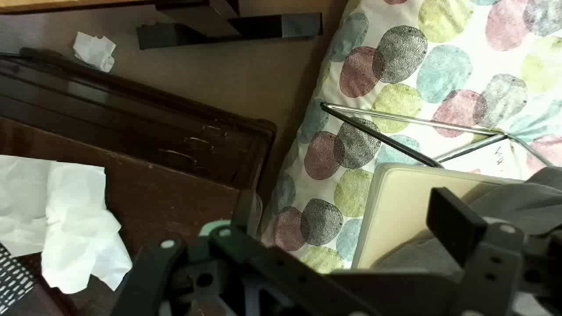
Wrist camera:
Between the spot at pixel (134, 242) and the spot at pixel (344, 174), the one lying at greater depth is the spot at pixel (344, 174).
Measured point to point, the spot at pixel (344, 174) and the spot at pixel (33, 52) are 1.257 metres apart.
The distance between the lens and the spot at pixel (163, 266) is 0.096 metres.
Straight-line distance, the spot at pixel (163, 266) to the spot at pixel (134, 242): 0.498 metres.
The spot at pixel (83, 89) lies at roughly 0.876 metres from the camera.
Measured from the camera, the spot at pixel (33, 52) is 1.233 metres away.
